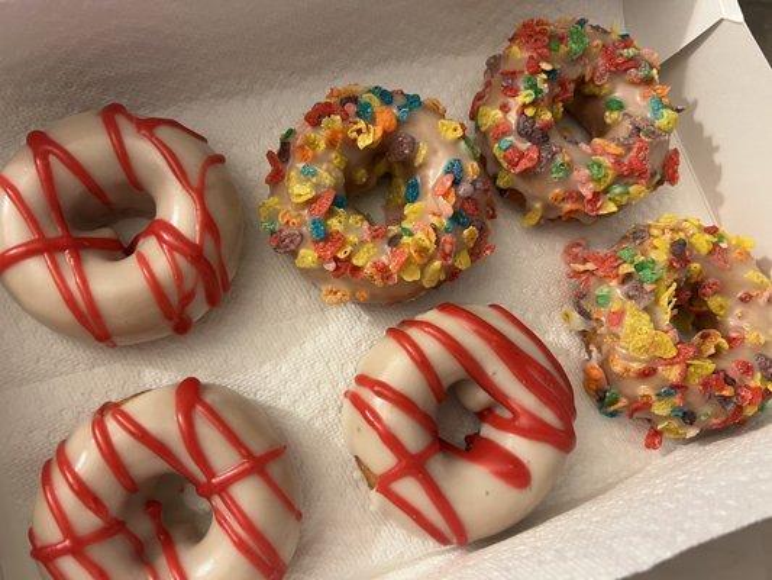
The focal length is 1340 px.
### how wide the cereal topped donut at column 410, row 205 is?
8.6 cm.

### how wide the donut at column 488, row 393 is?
8.9 cm.

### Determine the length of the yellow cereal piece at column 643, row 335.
2.4 cm.

